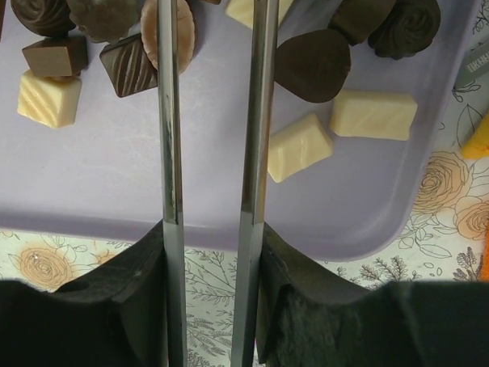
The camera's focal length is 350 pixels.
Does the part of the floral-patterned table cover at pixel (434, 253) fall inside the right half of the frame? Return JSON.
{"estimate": "yes"}
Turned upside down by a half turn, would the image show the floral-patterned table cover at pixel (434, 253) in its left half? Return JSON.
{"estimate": "yes"}
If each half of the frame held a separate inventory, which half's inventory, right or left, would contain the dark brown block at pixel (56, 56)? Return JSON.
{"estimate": "left"}
